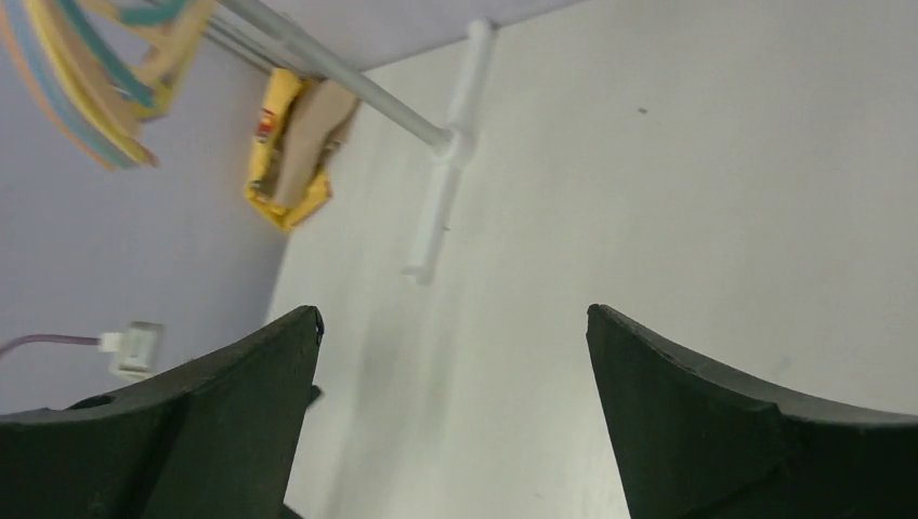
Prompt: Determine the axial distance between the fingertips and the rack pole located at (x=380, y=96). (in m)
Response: 0.382 m

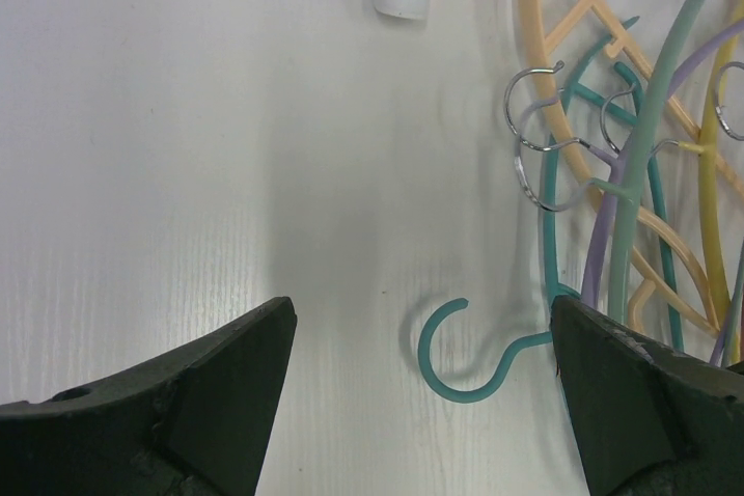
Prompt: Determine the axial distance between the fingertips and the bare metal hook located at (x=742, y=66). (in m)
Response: 0.231 m

